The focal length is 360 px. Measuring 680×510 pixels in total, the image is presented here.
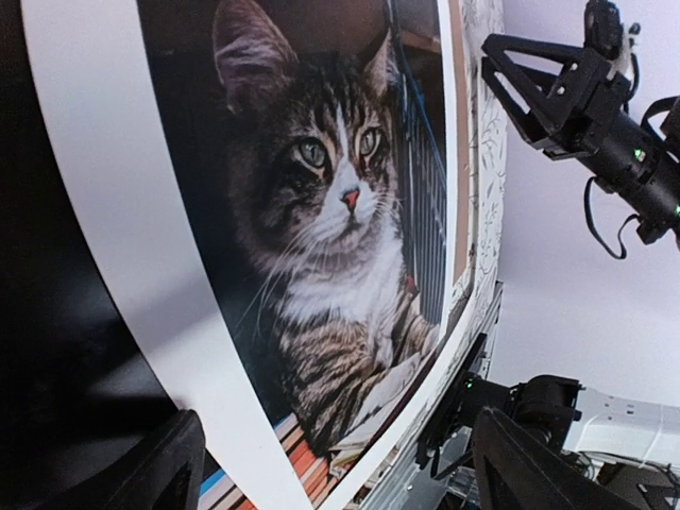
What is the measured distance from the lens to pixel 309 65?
0.108 m

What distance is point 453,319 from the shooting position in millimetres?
304

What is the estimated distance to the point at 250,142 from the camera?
0.097 metres

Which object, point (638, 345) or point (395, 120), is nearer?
point (395, 120)

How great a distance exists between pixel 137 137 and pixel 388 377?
7.41 inches

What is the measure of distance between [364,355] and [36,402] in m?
0.145

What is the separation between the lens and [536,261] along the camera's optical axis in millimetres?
489

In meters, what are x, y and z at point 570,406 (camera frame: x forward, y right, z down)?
(0.306, 0.248, 0.166)

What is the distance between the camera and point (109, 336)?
7.2cm

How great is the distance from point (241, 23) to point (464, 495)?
2.923 feet

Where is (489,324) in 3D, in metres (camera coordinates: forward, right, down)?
(0.503, 0.228, 0.112)

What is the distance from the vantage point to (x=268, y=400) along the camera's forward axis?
0.124 m

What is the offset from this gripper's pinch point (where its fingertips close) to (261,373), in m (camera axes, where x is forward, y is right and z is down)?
(0.025, -0.026, -0.009)

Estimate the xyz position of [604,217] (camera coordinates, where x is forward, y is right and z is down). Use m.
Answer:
(0.401, 0.364, -0.045)

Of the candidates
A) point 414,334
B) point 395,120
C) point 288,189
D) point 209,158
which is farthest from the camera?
point 414,334

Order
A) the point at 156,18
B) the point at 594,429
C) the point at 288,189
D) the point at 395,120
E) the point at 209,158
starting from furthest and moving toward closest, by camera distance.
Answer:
the point at 594,429, the point at 395,120, the point at 288,189, the point at 209,158, the point at 156,18

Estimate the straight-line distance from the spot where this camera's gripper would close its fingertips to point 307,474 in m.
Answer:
0.088

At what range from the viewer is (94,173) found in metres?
0.063

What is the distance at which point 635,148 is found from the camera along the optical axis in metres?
0.191

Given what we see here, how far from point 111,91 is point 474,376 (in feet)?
1.457

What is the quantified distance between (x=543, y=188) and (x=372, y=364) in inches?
15.10

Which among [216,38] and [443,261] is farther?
[443,261]

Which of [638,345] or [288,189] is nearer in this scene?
[288,189]

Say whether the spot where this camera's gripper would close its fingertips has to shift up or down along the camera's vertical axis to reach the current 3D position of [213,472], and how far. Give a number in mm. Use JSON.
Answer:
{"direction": "down", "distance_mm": 26}

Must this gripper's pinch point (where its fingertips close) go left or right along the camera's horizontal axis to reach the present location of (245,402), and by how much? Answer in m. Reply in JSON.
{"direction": "left", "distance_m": 0.031}

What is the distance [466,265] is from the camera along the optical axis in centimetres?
30.4

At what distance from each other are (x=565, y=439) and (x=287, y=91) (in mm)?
401
